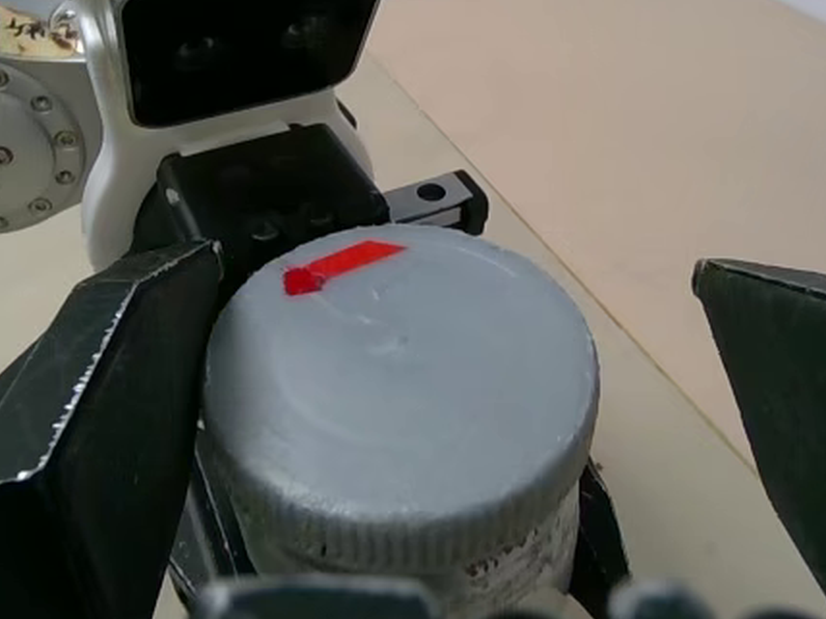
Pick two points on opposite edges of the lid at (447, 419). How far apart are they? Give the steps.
Physical size ≈ 4.4 cm
Opposite edges: (204, 380), (591, 443)
Size in the image = √((591 − 204)² + (443 − 380)²) = 392 px
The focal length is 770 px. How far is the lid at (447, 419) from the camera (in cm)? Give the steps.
Depth = focal length × physical size ÷ size in the image = 770 × 4.4 ÷ 392 = 8.6 cm
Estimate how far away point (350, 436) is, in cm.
7.8
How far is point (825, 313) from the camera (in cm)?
7.5
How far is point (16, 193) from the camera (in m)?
0.184
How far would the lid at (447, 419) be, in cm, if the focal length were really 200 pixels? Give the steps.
Depth = focal length × physical size ÷ size in the image = 200 × 4.4 ÷ 392 = 2.2 cm
